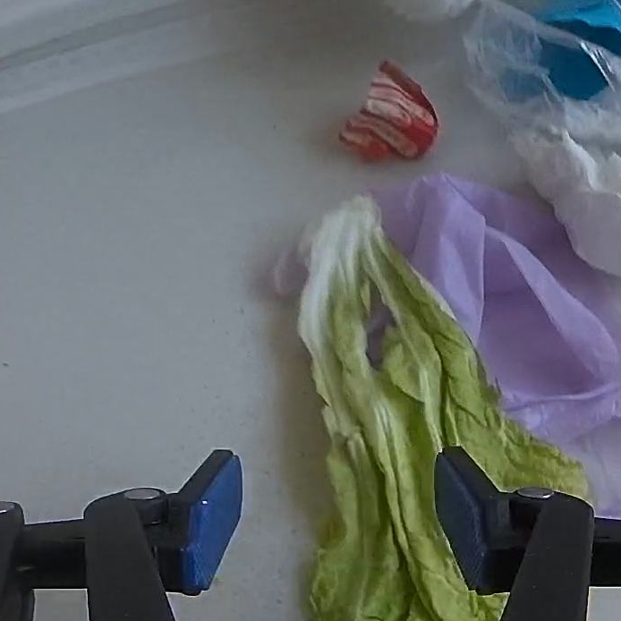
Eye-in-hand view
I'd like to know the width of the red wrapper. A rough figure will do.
0.04 m
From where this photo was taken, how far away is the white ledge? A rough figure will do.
0.35 m
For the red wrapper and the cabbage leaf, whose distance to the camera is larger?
The red wrapper
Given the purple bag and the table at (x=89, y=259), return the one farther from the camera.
The table
